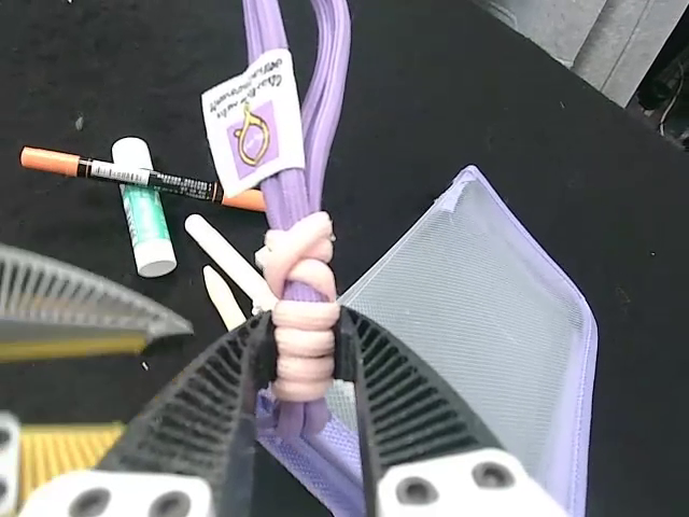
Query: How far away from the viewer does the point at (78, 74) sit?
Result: 0.334m, roughly.
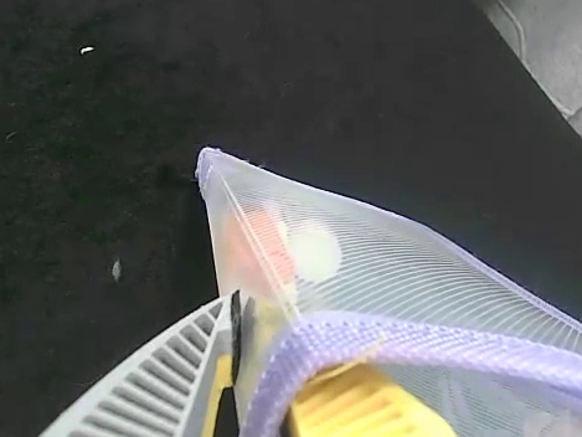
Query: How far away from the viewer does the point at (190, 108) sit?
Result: 0.308m, roughly.
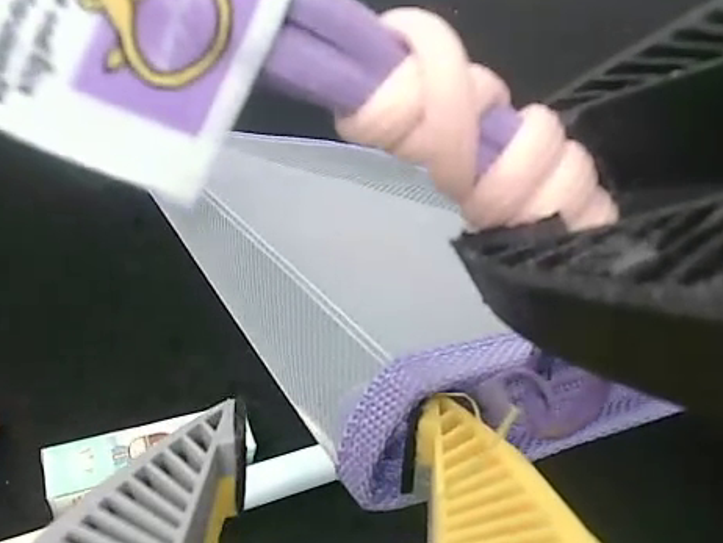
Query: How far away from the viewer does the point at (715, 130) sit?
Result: 0.093m, roughly.
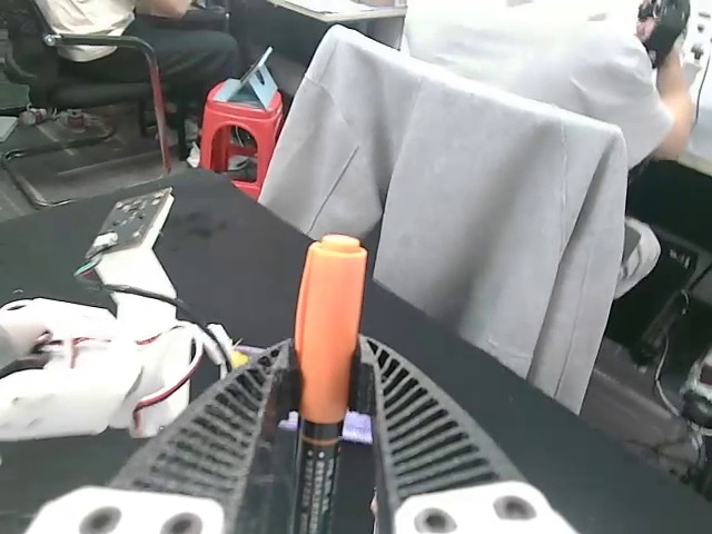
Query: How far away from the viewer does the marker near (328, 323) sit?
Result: 0.125m, roughly.
